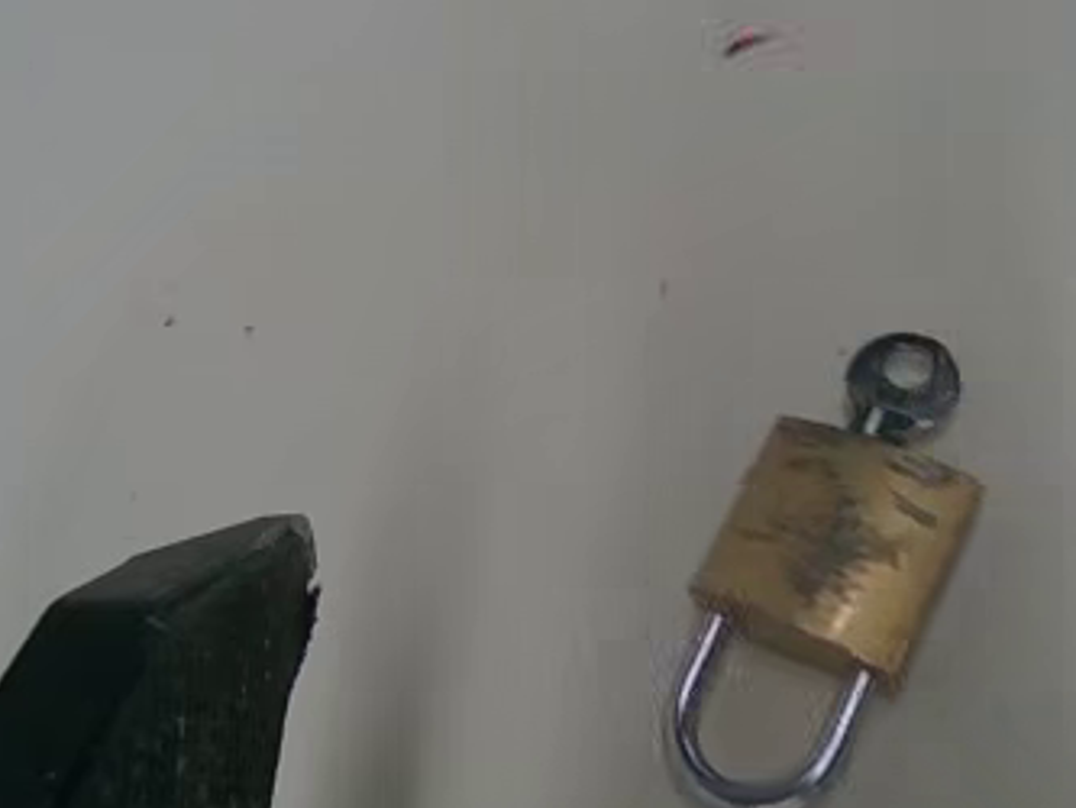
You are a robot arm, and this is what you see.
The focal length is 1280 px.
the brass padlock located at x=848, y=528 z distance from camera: 5.0 inches
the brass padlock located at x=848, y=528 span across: 0.9 inches
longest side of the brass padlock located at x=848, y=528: 2.2 inches
